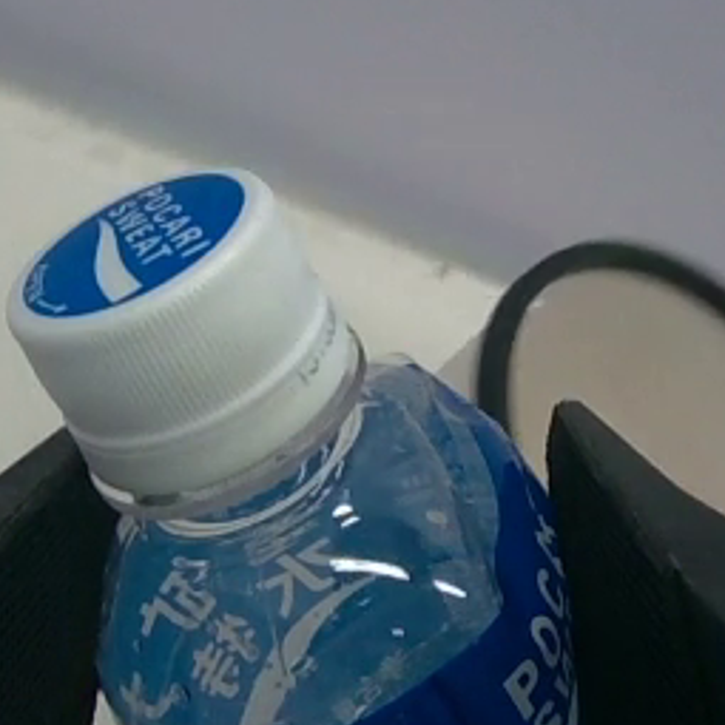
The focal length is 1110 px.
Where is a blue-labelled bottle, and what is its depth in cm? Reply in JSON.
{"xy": [348, 692], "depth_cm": 10.9}
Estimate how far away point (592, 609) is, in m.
0.112
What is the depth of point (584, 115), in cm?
67.3
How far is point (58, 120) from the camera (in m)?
0.637
